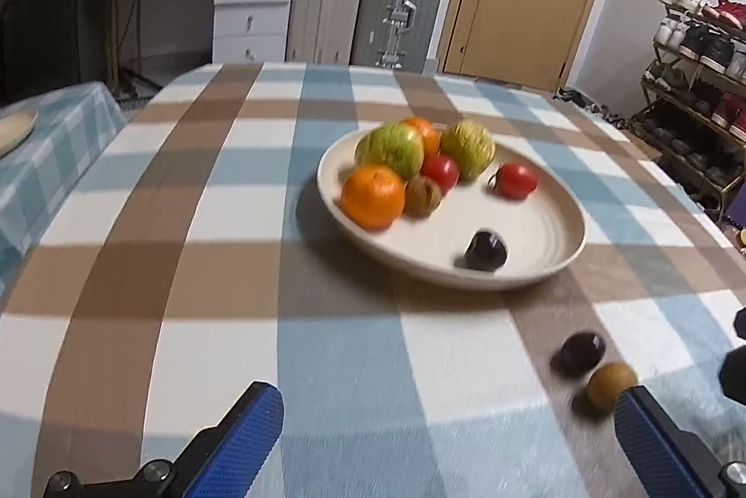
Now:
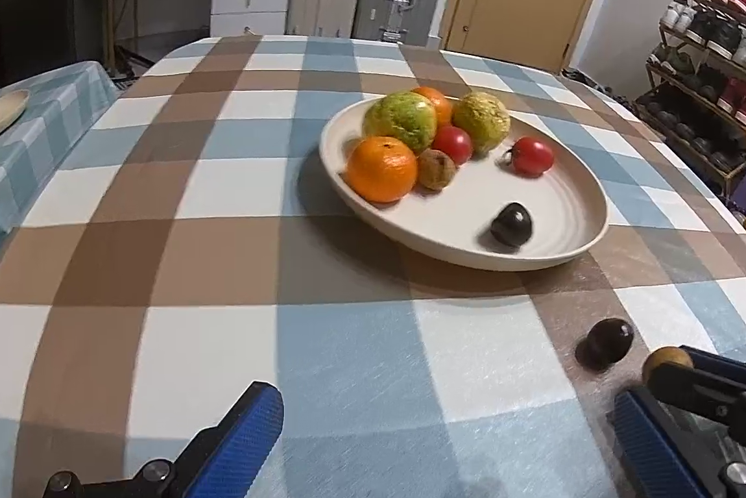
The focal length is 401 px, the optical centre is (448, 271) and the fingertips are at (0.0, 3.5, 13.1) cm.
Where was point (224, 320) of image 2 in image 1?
[230, 332]
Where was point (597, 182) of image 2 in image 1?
[577, 204]
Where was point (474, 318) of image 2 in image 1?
[456, 332]
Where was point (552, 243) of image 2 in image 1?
[532, 262]
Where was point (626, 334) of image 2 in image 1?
[597, 347]
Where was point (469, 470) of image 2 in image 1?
[449, 466]
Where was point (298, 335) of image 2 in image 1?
[296, 346]
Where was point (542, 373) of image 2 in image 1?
[518, 381]
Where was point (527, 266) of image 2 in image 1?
[506, 285]
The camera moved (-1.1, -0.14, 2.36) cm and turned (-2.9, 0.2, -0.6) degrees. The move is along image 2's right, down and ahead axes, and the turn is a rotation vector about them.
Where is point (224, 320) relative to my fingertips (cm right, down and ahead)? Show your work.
Match in image 1: (230, 332)
Lens distortion: too large to triangulate
Depth by eye ≈ 18.1 cm
Right of the camera ≈ -11.5 cm
Down from the camera ≈ 2.5 cm
Offset = (right, down, depth) - fingertips = (-11.5, 2.5, 18.1) - (0.0, 3.5, 13.1) = (-11.5, -1.0, 5.0) cm
Would closing now pinch that exact spot? no
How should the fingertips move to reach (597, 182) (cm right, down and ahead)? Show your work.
Match in image 1: (577, 204)
Lens distortion: too large to triangulate
Depth by eye ≈ 32.0 cm
Right of the camera ≈ 12.7 cm
Down from the camera ≈ -7.5 cm
Offset = (right, down, depth) - fingertips = (12.7, -7.5, 32.0) - (0.0, 3.5, 13.1) = (12.7, -11.0, 18.9) cm
Would closing now pinch that exact spot? no
